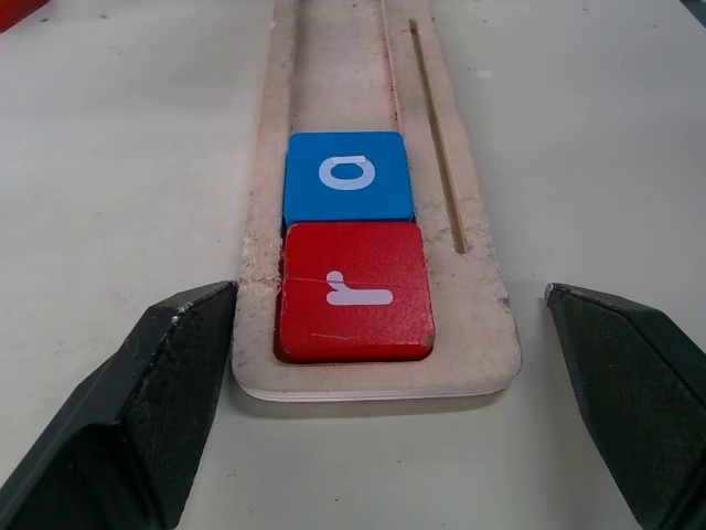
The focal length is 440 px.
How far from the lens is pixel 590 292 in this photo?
0.09 meters

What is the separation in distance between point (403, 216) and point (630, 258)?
0.193ft

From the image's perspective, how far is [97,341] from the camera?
9.6 cm

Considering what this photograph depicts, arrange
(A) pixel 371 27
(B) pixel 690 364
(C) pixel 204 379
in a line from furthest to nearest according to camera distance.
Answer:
(A) pixel 371 27, (C) pixel 204 379, (B) pixel 690 364

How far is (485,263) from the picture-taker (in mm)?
101

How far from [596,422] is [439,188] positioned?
64 millimetres

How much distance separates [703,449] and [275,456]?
0.07 meters

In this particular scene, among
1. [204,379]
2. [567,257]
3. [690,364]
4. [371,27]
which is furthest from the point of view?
[371,27]

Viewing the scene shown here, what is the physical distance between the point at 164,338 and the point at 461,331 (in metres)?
0.06

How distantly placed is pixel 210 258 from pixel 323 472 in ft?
0.18

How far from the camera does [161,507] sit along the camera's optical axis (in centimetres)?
6.9

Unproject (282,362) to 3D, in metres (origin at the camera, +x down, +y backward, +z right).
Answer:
(0.019, -0.088, -0.014)

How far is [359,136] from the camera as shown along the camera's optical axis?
118mm

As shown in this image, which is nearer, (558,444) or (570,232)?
(558,444)

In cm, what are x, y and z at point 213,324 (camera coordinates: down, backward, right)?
(1.1, -8.8, -2.8)

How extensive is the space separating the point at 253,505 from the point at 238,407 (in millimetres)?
18

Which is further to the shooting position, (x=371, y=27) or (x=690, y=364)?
(x=371, y=27)

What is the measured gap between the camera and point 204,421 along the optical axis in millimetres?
83

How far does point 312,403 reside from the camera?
8.9 centimetres

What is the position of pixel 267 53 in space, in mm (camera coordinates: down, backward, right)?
(-77, -155, -30)

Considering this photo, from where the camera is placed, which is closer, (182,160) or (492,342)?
(492,342)

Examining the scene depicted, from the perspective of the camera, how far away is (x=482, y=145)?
0.13 meters

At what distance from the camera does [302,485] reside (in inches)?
3.12
